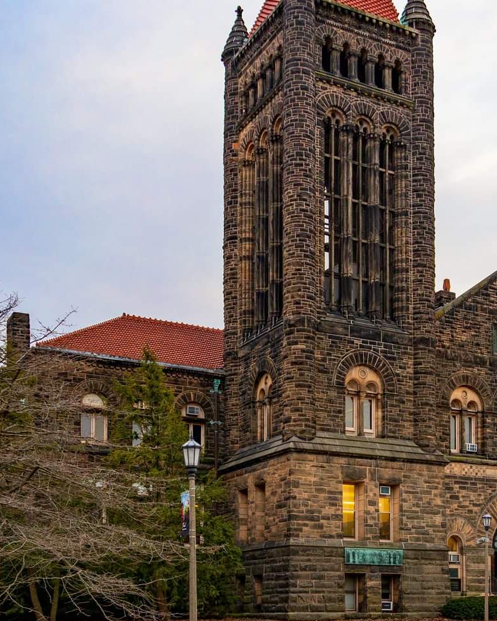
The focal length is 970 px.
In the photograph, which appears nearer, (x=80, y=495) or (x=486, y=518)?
(x=80, y=495)

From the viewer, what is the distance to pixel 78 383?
135 ft

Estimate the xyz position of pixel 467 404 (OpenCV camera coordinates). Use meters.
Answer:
(9.60, 4.06, 41.71)

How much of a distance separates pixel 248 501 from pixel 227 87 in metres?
19.7

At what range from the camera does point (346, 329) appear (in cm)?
3827

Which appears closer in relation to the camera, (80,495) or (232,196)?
(80,495)

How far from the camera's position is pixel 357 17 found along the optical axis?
42254 millimetres

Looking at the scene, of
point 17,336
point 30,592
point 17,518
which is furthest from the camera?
point 17,336

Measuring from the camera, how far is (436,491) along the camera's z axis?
1497 inches

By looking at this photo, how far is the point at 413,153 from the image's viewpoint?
42.0 meters

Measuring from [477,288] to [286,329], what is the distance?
10700 mm

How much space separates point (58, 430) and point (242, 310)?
79.0 ft

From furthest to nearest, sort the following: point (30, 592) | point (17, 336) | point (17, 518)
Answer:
point (17, 336)
point (30, 592)
point (17, 518)

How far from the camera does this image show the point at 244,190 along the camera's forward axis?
45.0m

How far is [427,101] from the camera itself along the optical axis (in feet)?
140

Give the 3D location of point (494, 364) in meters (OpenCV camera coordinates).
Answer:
(11.03, 2.39, 42.75)

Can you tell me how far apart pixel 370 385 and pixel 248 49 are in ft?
55.9

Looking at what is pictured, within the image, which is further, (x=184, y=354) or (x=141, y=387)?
(x=184, y=354)

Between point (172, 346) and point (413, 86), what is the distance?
16.3 meters

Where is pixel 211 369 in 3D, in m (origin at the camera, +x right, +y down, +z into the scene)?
(-1.71, 2.73, 45.09)

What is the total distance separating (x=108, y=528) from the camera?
18667mm

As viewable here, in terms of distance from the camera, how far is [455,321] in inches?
1668

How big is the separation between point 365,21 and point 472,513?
21.3 meters
